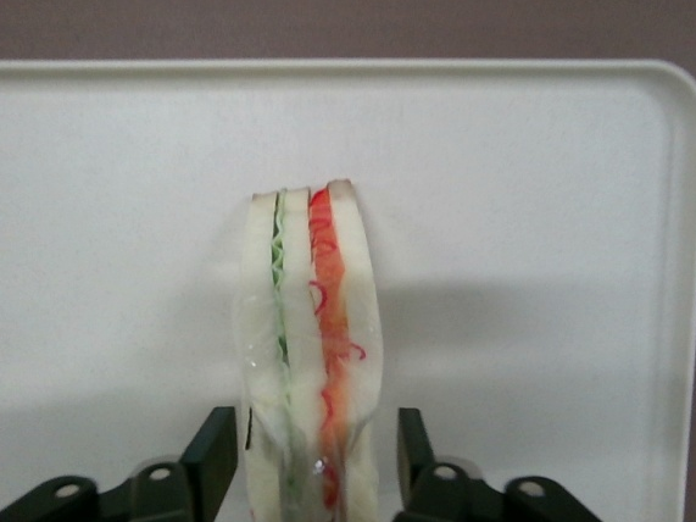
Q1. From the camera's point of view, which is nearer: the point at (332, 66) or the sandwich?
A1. The sandwich.

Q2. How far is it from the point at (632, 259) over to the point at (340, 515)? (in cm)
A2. 18.8cm.

